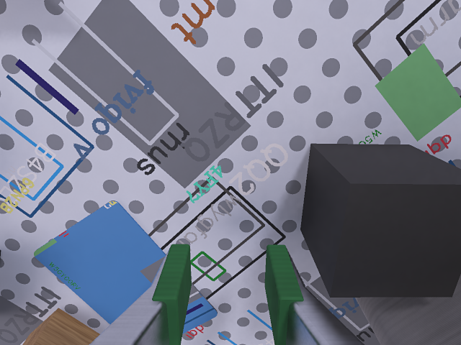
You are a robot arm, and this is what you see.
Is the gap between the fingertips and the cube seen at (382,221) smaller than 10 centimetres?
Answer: Yes
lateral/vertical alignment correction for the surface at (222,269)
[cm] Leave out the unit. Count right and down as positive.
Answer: -0.3, 2.6
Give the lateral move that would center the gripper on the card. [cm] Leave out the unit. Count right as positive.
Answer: -5.8
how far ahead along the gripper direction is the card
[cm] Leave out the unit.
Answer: 3.1
